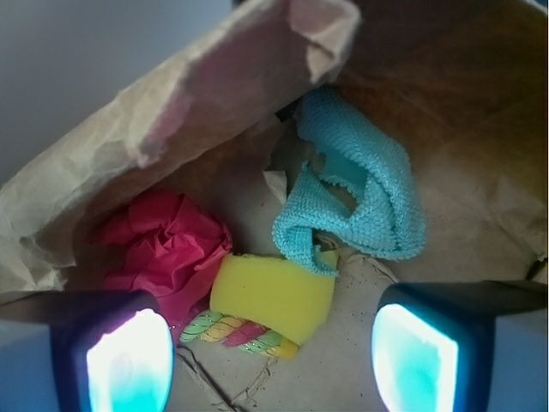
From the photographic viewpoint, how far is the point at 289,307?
0.131 meters

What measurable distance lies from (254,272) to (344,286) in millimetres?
47

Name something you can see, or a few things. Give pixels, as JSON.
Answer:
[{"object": "paper bag", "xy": [214, 86]}, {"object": "blue cloth", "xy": [356, 184]}]

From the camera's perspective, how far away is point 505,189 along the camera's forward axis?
0.420 feet

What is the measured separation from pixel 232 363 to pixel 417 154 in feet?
0.475

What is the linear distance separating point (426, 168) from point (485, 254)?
0.053m

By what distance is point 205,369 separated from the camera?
154mm

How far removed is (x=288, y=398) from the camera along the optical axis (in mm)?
147

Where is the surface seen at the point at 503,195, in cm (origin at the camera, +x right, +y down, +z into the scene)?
(11.8, -0.7, 12.9)

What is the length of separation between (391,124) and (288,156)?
5.2 cm

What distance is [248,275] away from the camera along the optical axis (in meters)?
0.133

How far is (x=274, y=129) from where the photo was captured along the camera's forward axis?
13.5 centimetres

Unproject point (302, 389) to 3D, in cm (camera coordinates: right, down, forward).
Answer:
(2.2, 9.5, 14.6)

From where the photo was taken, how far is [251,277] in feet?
0.435

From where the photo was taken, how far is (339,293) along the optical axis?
14.2cm
